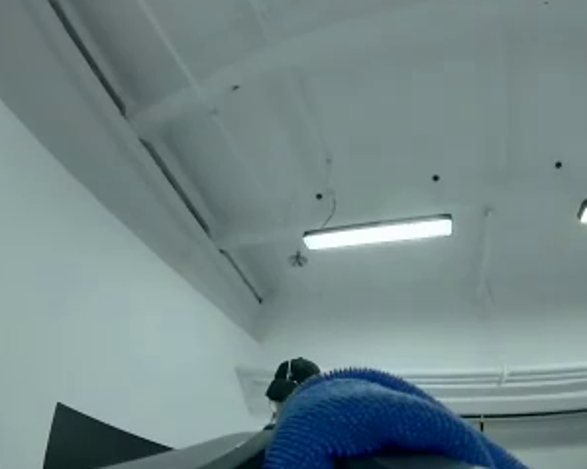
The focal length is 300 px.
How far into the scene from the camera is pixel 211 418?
241.4 centimetres

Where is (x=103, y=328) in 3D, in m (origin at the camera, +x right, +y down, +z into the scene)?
(-1.316, 0.604, 1.765)

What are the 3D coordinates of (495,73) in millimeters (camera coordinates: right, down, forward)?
(1365, -1162, 1756)

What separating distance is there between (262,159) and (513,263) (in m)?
2.745

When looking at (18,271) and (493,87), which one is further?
(493,87)

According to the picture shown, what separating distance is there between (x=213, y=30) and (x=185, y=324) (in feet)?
7.819

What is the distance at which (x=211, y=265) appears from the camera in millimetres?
3262

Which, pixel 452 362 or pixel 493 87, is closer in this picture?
pixel 493 87

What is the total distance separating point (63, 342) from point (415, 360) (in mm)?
3013

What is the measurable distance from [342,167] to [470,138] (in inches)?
41.93

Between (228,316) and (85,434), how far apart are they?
2837 mm

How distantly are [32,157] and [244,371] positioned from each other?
2.748m

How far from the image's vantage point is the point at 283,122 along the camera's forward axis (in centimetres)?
240.1

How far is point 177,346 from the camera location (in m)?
2.332

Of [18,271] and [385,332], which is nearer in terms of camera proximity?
[18,271]

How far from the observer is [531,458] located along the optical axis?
1861 millimetres

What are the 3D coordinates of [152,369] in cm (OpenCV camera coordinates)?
(-111.8, 102.5, 202.7)

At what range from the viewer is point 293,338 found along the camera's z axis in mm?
3441

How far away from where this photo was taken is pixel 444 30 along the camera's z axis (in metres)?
1.655

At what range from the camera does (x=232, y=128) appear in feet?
8.233

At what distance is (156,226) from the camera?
2.649 meters

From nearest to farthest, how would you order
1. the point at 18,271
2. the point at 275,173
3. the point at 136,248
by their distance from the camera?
the point at 18,271, the point at 136,248, the point at 275,173

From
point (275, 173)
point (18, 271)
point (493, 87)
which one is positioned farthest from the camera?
point (275, 173)
